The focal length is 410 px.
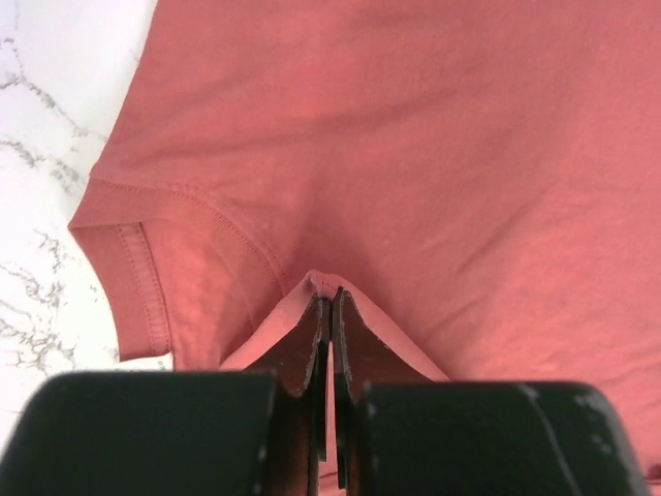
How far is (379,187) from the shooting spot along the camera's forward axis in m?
0.200

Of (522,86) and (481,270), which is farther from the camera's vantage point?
(481,270)

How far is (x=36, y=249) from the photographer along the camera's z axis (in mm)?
200

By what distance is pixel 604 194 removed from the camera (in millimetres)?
209

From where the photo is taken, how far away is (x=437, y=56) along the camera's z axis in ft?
0.601

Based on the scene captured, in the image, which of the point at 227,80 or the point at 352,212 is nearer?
the point at 227,80

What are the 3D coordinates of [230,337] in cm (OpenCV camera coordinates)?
(-5.7, 4.8, 22.0)

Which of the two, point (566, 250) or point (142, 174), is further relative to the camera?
point (566, 250)

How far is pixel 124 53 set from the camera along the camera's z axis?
17.5 centimetres

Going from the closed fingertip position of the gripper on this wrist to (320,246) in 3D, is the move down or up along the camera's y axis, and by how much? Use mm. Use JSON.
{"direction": "up", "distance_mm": 20}

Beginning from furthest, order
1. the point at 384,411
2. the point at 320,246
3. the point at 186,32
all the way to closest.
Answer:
the point at 320,246, the point at 186,32, the point at 384,411

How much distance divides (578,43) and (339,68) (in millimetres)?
112

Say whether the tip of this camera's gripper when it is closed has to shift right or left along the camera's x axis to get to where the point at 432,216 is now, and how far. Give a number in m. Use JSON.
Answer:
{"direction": "right", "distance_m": 0.051}

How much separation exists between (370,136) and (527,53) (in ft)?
0.267

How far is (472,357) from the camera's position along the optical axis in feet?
0.774

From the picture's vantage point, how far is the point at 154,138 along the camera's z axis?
184 mm

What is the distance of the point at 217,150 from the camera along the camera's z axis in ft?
0.621

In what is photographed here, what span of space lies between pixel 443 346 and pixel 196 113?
0.179 metres

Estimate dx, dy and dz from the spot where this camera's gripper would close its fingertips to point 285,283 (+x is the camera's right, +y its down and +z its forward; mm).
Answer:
(-25, -1, 62)

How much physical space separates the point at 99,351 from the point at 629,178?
11.69 inches

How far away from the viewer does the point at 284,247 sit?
0.678ft

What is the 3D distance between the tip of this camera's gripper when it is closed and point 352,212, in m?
0.066

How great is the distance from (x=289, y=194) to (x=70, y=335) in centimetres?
14.2

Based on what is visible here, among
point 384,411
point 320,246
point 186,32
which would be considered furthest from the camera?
point 320,246

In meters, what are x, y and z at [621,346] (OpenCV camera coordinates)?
(0.171, 0.058, 0.240)

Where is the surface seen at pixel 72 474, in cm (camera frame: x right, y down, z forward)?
(-2.0, 1.7, 3.0)

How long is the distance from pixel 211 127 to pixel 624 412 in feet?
0.978
